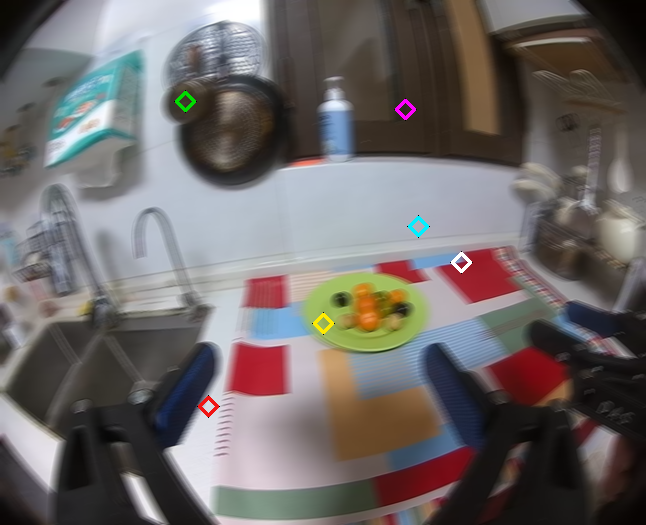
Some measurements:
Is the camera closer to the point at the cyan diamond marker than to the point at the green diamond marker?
No

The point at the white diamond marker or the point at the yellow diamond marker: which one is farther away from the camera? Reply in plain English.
Depth comparison of the point at the white diamond marker and the point at the yellow diamond marker: the farther is the point at the white diamond marker.

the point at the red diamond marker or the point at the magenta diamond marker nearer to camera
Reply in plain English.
Of the point at the red diamond marker and the point at the magenta diamond marker, the one in front from the camera's view is the point at the red diamond marker.

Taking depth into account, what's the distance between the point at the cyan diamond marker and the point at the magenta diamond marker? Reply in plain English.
distance from the point at the cyan diamond marker to the point at the magenta diamond marker is roughly 29.0 cm

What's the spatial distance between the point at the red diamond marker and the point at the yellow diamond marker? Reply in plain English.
From the point at the red diamond marker to the point at the yellow diamond marker it is 22.5 cm.

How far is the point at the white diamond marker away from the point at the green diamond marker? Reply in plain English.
The distance of the point at the white diamond marker from the point at the green diamond marker is about 67.9 cm.

